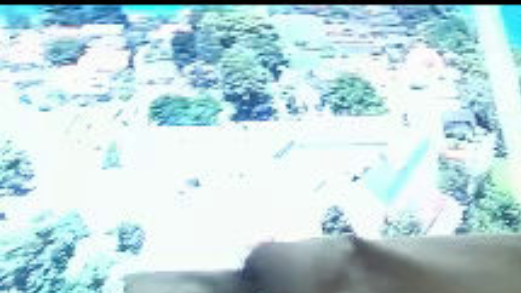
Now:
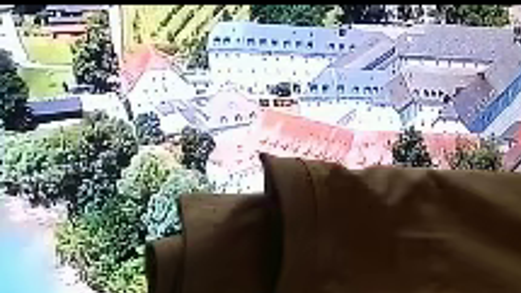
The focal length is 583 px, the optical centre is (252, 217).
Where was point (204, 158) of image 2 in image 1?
[139, 244]
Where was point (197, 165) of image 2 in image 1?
[131, 247]
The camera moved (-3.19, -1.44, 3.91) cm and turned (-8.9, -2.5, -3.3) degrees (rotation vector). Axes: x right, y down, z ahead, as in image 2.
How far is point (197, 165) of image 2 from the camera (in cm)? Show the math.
Same point in image 1: (131, 247)
Lens distortion: small
Corrected for the turn = (131, 247) rotated by (8.9, 2.5, 3.3) degrees = (158, 150)
Parallax in x = 158 - 197 = -39 px
Pixels from centre = 158 - 252 = -94 px
Depth = (focal length * move right - pixels from centre * move ahead) / parallax = (583 * (-3.19) - (-94) * 3.91) / (-39) = (-1859.77 - (-367.54)) / (-39) = -1492.23 / (-39) = 38.3 cm
